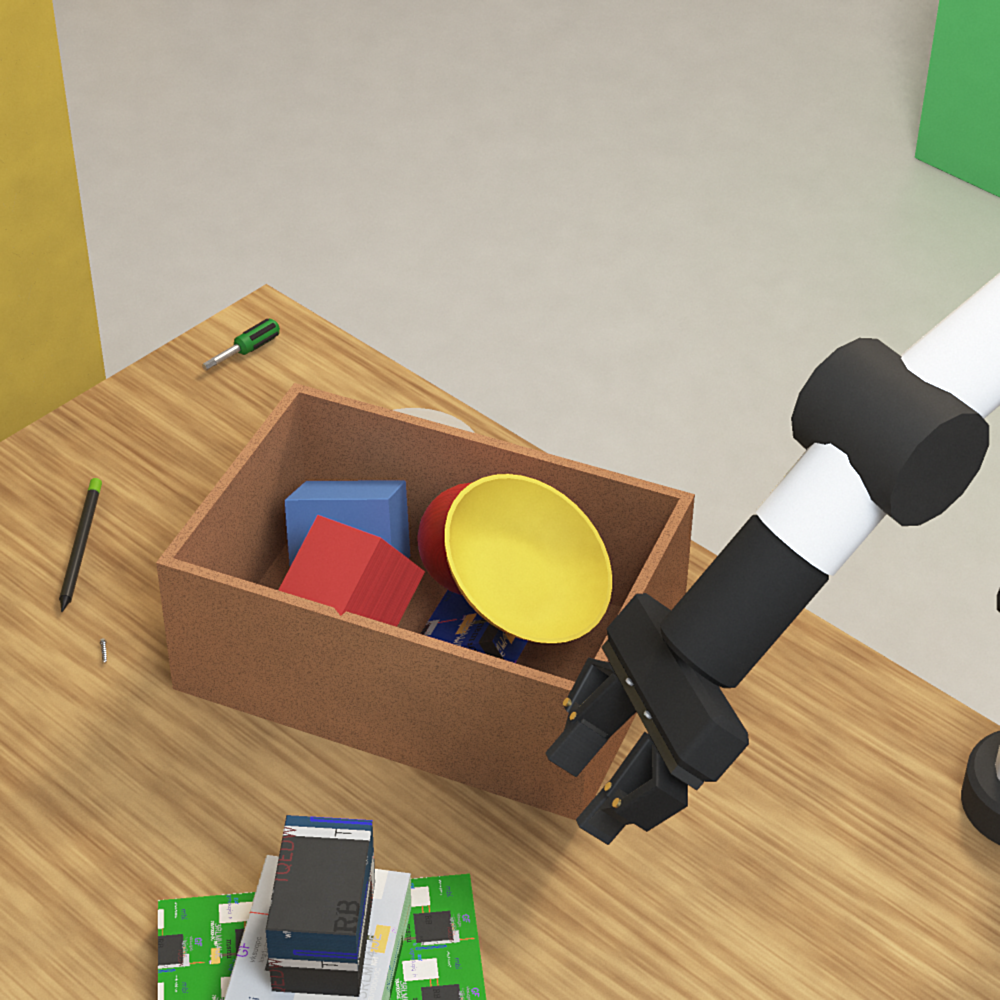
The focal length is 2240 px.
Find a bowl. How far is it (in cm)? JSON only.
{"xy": [527, 559], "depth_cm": 148.1}
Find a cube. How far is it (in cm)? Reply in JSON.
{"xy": [352, 572], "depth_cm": 142.4}
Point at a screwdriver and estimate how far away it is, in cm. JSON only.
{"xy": [248, 341], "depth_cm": 179.0}
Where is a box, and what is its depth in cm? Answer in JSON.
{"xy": [321, 906], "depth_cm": 125.2}
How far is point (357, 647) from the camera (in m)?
1.422
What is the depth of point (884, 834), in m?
1.440
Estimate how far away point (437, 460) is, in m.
1.567
